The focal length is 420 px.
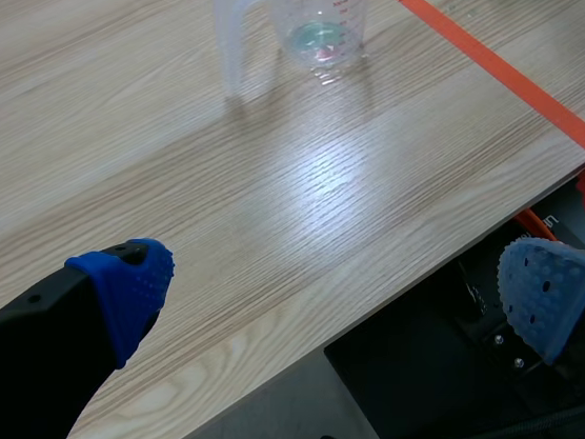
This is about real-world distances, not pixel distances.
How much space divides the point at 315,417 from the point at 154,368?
686mm

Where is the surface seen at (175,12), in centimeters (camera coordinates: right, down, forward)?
(-11.6, -20.5, 42.0)

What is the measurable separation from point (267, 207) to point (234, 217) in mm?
25

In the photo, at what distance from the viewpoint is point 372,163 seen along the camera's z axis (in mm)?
312

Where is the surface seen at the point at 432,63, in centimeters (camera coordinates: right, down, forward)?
(11.9, -13.2, 35.4)

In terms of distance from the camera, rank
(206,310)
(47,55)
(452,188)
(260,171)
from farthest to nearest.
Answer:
1. (47,55)
2. (260,171)
3. (452,188)
4. (206,310)

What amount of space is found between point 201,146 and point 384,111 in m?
0.149

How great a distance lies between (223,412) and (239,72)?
0.843 feet

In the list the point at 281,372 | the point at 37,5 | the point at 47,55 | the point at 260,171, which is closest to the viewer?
the point at 281,372

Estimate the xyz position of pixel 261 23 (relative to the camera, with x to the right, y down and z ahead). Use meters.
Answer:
(-0.029, -0.185, 0.399)

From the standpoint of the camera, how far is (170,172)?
32.7 centimetres

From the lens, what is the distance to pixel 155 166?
0.331 metres

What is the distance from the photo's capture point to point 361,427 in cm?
82.7

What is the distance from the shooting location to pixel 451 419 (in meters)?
0.425

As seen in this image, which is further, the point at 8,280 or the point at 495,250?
the point at 495,250

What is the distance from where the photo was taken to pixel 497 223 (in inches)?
11.05

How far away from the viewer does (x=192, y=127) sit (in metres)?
0.347

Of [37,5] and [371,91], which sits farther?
[37,5]

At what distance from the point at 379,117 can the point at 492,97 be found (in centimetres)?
9.3

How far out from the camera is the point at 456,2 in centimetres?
38.6

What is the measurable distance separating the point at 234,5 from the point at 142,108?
0.120 m

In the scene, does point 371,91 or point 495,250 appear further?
point 495,250

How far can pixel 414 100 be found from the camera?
33.7 cm
